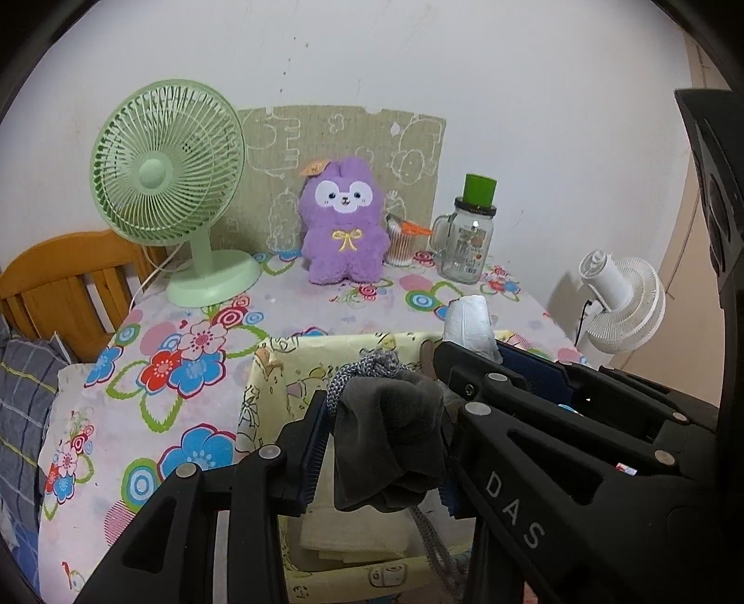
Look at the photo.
Reading across the image the way English is read, which one comes earlier, the green fan or the purple plush toy?
Answer:
The green fan.
When pixel columns are numbered from the right, which object has the smaller column index, the green fan or the purple plush toy?
Answer:
The purple plush toy.
With view-space z negative in front of the camera, would the green fan or the purple plush toy have a z of greater magnitude? Answer the green fan or the purple plush toy.
Answer:
The purple plush toy.
Suppose the green fan were placed in the purple plush toy's spot. Would it appear smaller in the camera image than it does now?
Answer:
Yes.
